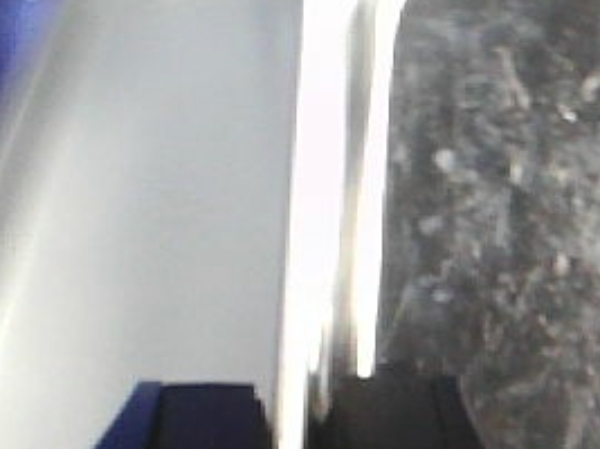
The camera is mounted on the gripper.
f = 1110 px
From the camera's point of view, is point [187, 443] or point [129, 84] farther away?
point [129, 84]
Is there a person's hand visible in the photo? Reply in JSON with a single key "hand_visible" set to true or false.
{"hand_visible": false}
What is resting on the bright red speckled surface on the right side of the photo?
The speckled surface on the right is dark grey or black, not bright red.
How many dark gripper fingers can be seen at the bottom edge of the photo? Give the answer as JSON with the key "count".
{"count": 2}
